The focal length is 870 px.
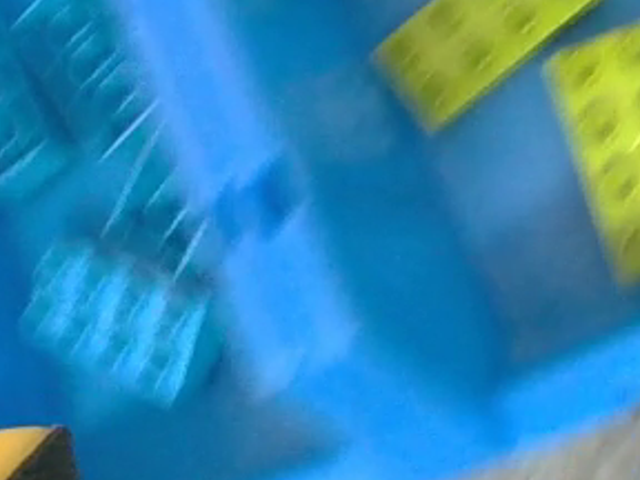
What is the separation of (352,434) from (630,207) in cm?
9.8

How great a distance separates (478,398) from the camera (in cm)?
20.0

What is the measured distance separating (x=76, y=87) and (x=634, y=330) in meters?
0.200

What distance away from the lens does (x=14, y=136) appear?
305 millimetres

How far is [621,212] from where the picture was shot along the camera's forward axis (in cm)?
22.5

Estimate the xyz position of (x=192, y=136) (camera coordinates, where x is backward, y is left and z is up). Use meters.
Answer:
(-0.171, 0.025, 0.021)

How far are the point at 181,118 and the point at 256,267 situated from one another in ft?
0.111

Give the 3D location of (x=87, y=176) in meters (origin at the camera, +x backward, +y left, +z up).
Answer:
(-0.314, 0.083, 0.023)

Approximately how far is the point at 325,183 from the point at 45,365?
173 mm

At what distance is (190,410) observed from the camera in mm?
297

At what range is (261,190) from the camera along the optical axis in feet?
0.544

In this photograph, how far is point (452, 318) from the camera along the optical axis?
216 mm

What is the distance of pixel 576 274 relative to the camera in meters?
0.247

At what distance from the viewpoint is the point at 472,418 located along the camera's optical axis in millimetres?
192

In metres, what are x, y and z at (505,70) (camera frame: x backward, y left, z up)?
(-0.247, -0.054, 0.049)

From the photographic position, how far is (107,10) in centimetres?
29.6

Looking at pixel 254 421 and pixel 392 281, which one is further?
pixel 254 421

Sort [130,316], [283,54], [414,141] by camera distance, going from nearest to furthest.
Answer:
[283,54], [414,141], [130,316]

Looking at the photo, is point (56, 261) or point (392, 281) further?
point (56, 261)

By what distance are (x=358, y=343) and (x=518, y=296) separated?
0.348 feet

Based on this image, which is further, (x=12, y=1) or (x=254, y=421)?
(x=12, y=1)

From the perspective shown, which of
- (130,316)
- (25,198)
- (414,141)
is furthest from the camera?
(25,198)

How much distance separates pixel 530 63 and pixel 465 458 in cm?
11.8
